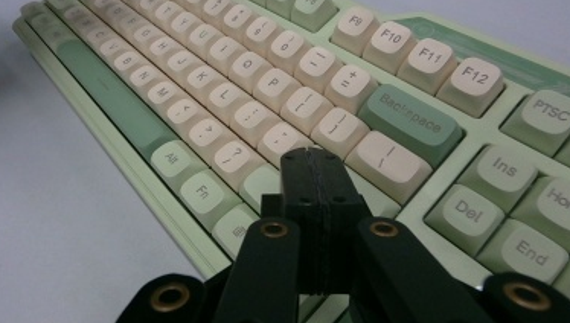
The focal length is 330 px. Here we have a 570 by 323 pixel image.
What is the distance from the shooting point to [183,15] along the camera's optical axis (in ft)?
0.610

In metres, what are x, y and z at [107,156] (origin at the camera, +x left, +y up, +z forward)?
(0.101, 0.003, 0.186)

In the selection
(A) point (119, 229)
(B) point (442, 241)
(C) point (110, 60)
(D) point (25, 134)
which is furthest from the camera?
(D) point (25, 134)

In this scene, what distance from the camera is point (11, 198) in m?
0.183

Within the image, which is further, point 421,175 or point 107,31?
point 107,31

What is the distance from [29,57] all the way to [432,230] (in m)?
0.300

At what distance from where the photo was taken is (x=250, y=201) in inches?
5.00

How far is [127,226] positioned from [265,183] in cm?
8.2

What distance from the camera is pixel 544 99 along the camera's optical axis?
0.114 metres

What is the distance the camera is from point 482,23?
0.610 ft

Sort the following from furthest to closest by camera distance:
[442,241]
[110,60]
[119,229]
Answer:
[110,60]
[119,229]
[442,241]

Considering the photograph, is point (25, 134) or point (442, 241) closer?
point (442, 241)

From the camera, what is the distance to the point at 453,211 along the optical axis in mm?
109

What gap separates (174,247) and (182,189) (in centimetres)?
3.5

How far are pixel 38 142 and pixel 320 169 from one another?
197 mm

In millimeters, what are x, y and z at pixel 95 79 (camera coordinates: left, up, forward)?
(104, 45, 178)

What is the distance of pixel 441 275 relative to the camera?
0.184 ft

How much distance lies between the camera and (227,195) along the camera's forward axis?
130 millimetres

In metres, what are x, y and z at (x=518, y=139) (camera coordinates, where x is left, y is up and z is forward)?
(-0.083, 0.008, 0.119)

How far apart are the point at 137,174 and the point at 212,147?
1.51 inches

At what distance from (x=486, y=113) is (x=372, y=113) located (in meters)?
0.043

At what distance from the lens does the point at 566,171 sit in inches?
4.34

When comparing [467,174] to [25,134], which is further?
[25,134]
